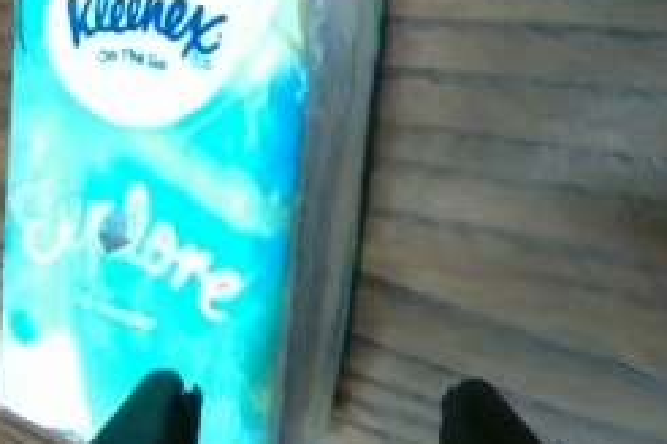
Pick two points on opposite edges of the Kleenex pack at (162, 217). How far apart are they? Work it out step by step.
True size ≈ 5.4 cm
Edge pixels: (8, 201), (356, 239)
Size in pixels = √((356 - 8)² + (239 - 201)²) = 350 px
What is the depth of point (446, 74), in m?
0.133
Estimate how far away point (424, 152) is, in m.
0.135
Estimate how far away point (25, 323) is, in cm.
13.6
